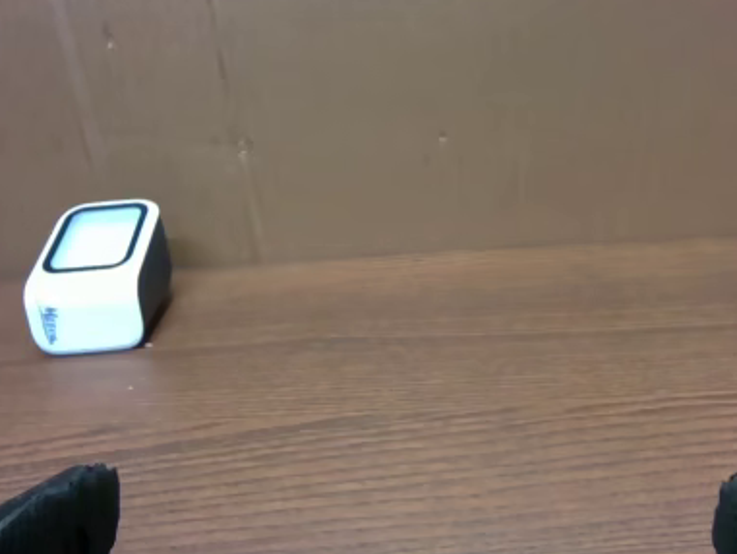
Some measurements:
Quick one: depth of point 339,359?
18.6 in
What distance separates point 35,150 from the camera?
24.7 in
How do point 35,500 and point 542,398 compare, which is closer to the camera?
point 35,500
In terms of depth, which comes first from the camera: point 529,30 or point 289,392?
point 289,392
